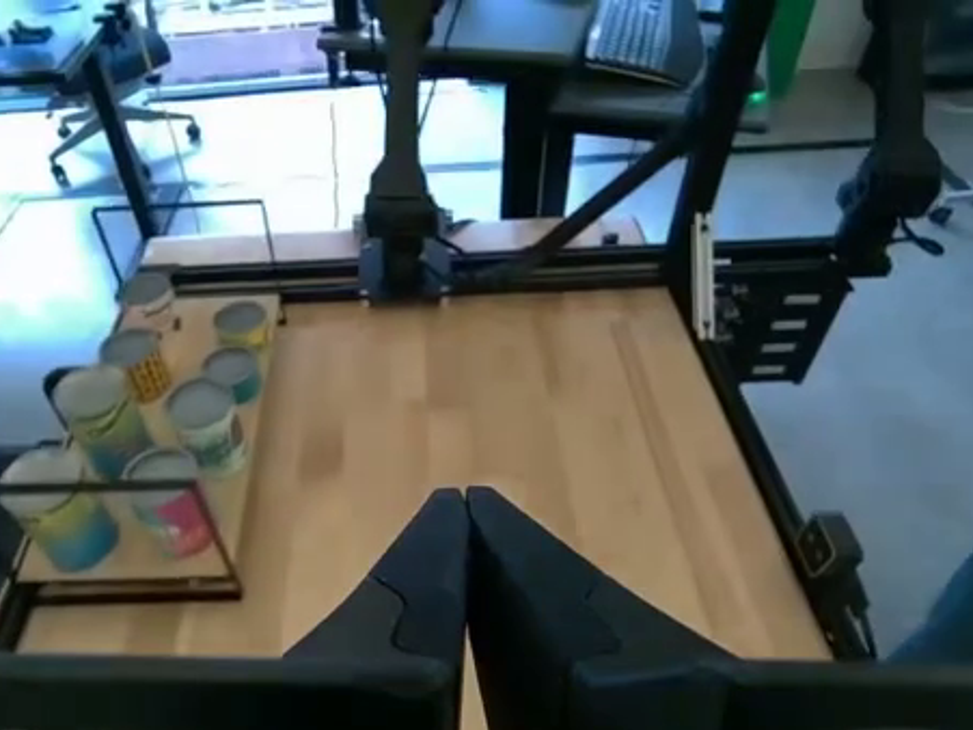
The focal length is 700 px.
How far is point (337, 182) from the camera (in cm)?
280.9
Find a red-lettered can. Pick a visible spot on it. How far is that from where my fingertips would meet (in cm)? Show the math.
Where the fingertips would meet: at (457, 518), depth ≈ 11.0 cm
Red-lettered can: at (167, 508), depth ≈ 57.9 cm
Ahead = object depth - fingertip depth = 57.9 - 11.0 = 46.9 cm
Right of the fingertips ≈ -19.7 cm
Down from the fingertips ≈ 7.4 cm
Total distance = sqrt(ahead^2 + right^2 + down^2) = sqrt(46.9^2 + (-19.7)^2 + 7.4^2) = 51.4 cm
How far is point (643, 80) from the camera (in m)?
1.21
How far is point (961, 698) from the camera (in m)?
0.04
